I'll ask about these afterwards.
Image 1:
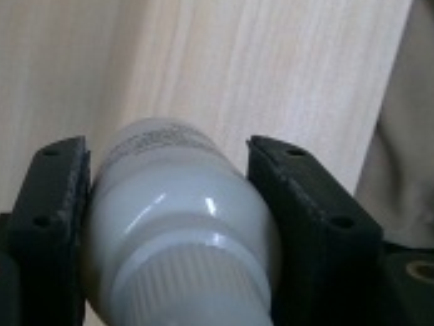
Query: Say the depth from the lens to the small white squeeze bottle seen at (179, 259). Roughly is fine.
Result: about 0.07 m
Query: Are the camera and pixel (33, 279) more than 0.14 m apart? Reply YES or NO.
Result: NO
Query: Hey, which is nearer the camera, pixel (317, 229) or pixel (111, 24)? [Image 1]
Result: pixel (317, 229)
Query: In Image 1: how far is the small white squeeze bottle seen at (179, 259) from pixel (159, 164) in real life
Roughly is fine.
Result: about 0.02 m
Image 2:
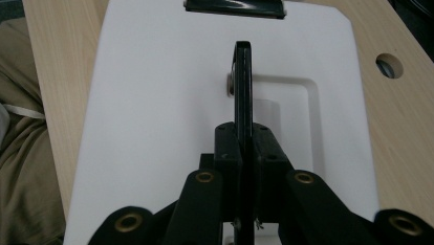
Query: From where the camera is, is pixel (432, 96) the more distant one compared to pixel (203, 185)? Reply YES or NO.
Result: YES
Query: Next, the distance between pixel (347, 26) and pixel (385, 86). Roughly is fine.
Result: about 0.27 m
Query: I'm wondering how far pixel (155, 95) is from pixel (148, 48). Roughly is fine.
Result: about 0.03 m
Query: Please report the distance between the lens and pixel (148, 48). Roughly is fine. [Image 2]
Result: about 0.14 m
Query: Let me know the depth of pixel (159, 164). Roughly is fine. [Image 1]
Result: about 0.09 m
